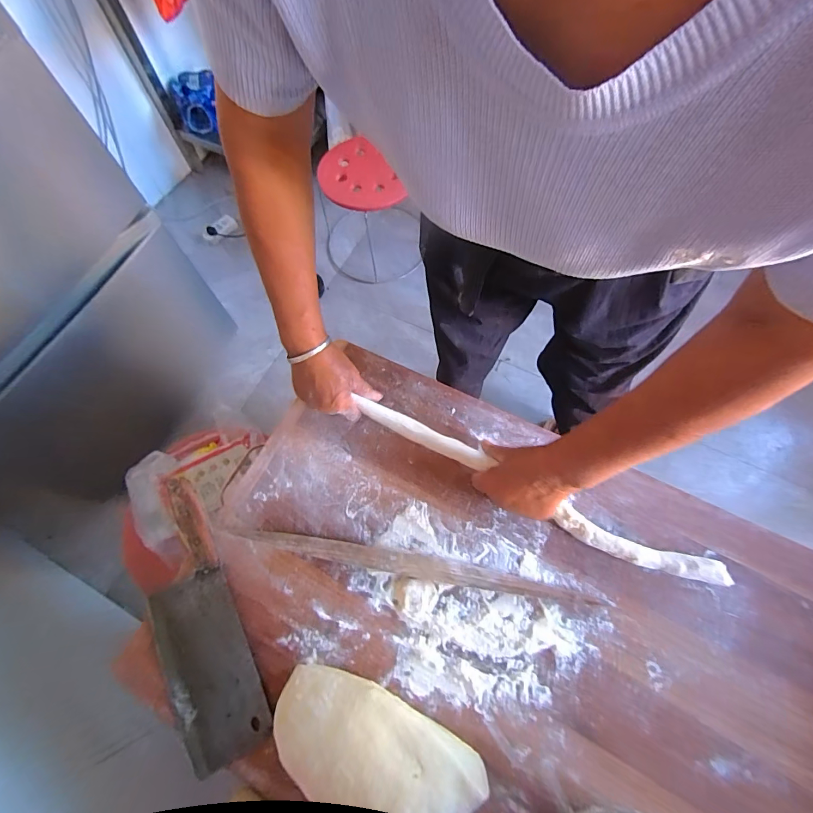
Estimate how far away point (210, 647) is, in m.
0.438
